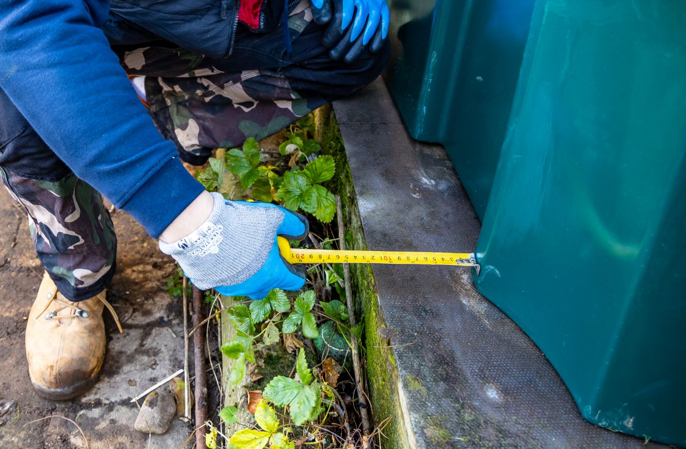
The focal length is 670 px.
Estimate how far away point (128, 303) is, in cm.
104.7
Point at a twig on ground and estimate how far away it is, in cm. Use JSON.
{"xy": [352, 319], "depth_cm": 85.1}
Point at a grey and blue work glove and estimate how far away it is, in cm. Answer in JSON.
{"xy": [241, 249], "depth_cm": 72.2}
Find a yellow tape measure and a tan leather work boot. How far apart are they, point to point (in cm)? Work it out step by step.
Yellow tape measure: pixel (376, 256), depth ≈ 79.2 cm
Tan leather work boot: pixel (65, 341), depth ≈ 92.3 cm
Gap across the image ≈ 43.9 cm
Depth gap = 92.3 - 79.2 = 13.1 cm
Distance = √(gap across the image² + depth gap²) = √(43.9² + 13.1²) = 45.8 cm
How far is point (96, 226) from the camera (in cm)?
93.2
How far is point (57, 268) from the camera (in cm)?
92.4
